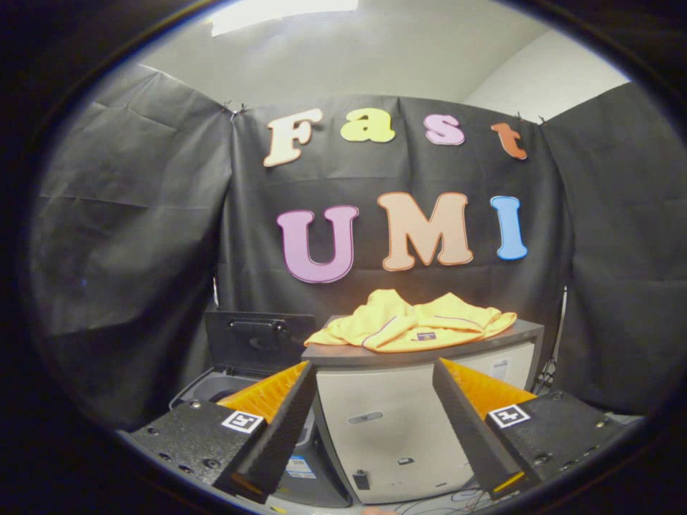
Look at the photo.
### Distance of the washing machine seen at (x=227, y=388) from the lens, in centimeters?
The washing machine seen at (x=227, y=388) sits about 53cm away.

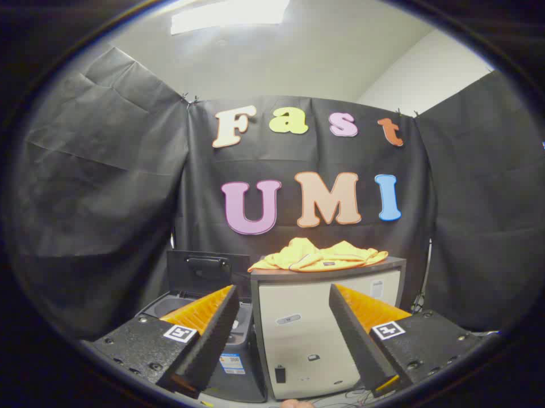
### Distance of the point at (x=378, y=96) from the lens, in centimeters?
The point at (x=378, y=96) sits about 170cm away.

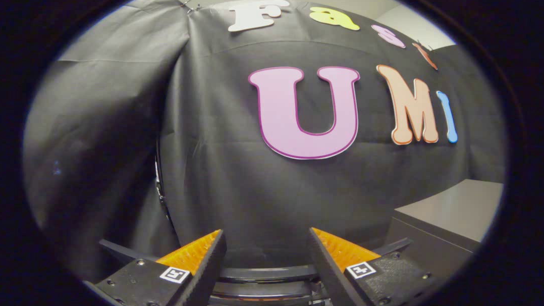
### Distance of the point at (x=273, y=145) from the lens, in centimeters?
The point at (x=273, y=145) sits about 38cm away.

